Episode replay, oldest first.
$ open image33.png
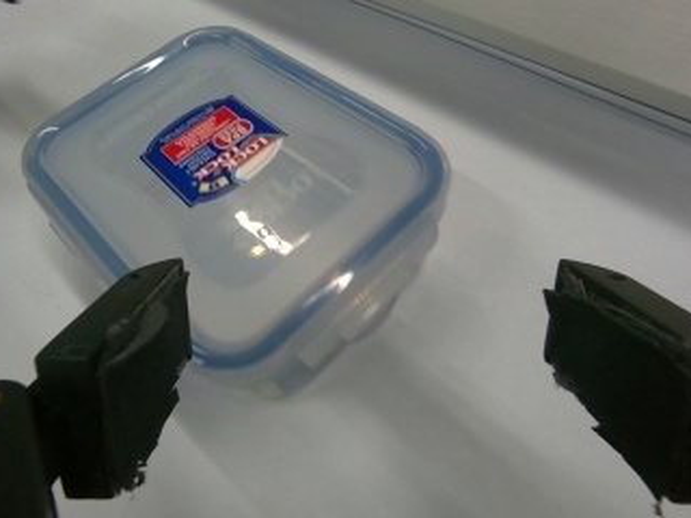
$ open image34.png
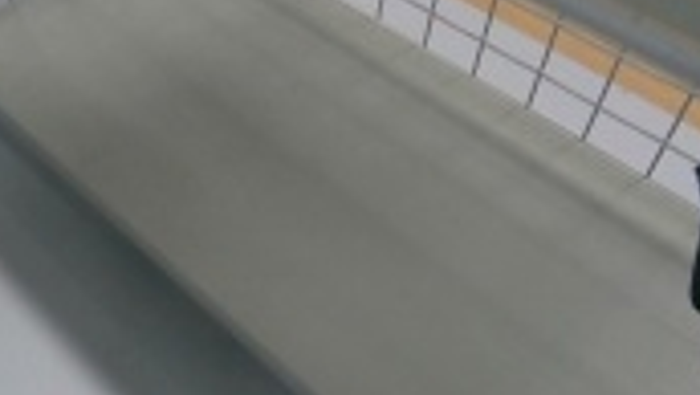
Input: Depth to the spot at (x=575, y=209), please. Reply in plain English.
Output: Depth: 34.5 cm.
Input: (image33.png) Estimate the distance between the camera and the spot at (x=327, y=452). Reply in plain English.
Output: 14.5 cm, roughly.
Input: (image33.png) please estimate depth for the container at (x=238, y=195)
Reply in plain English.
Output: It's 12.9 cm away.
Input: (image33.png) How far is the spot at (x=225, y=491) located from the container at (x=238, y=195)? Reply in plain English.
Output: Approximately 9.1 cm.
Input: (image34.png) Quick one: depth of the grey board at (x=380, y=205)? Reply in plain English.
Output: I'd estimate 33.6 cm.
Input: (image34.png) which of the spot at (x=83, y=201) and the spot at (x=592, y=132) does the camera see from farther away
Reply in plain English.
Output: I think the spot at (x=592, y=132).
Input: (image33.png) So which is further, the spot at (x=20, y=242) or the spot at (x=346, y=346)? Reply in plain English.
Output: The spot at (x=20, y=242), I'd say.
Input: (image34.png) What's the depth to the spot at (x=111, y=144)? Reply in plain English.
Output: It's about 34.1 cm away.
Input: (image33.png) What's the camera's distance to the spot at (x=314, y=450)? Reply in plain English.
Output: It's roughly 14.6 cm from the lens.
